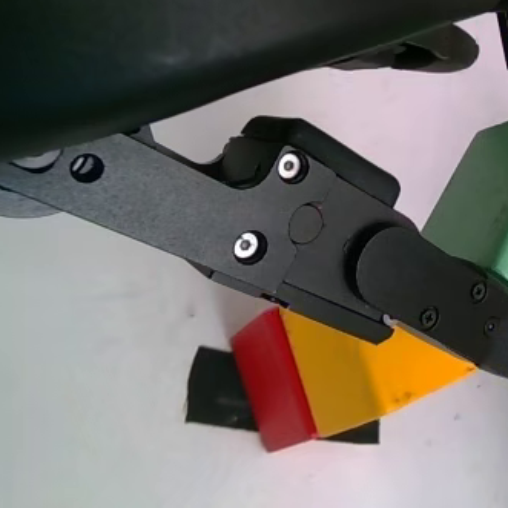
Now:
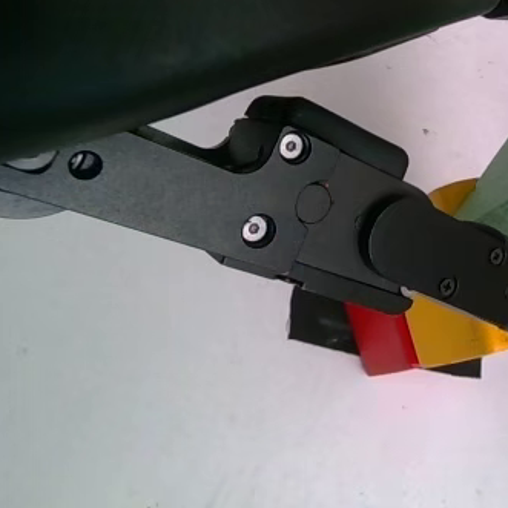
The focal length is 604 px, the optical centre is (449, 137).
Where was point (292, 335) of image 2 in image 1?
[189, 417]
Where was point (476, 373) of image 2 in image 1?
[374, 439]
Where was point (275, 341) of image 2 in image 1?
[172, 423]
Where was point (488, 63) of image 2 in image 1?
[379, 140]
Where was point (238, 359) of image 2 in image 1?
[133, 446]
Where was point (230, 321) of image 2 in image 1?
[125, 407]
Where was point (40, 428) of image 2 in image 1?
out of view
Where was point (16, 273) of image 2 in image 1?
out of view
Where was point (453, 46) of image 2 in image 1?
[345, 125]
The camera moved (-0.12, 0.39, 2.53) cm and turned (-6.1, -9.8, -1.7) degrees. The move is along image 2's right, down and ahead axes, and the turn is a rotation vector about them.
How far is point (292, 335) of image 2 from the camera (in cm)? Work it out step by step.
Same point in image 1: (189, 417)
Lens distortion: small
With the camera's turn undone = (189, 417) rotated by (6.1, 9.8, 1.7) degrees = (305, 324)
Parallax in x = 305 - 292 = 13 px
Pixels from centre = 305 - 449 = -144 px
Depth = (focal length × move right - pixels from centre × move ahead) / parallax = (604 × (-0.12) - (-144) × 2.53) / 13 = (-72.48 - (-364.32)) / 13 = 291.84 / 13 = 22.4 cm
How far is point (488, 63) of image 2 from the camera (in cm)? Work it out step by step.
Same point in image 1: (379, 140)
Lens distortion: small
With the camera's turn undone = (379, 140) rotated by (6.1, 9.8, 1.7) degrees = (484, 75)
Parallax in y = 75 - 63 = 12 px
Pixels from centre = 75 - 137 = -62 px
Depth = (focal length × move down - pixels from centre × move ahead) / parallax = (604 × 0.39 - (-62) × 2.53) / 12 = (235.56 - (-156.86)) / 12 = 392.42 / 12 = 32.7 cm
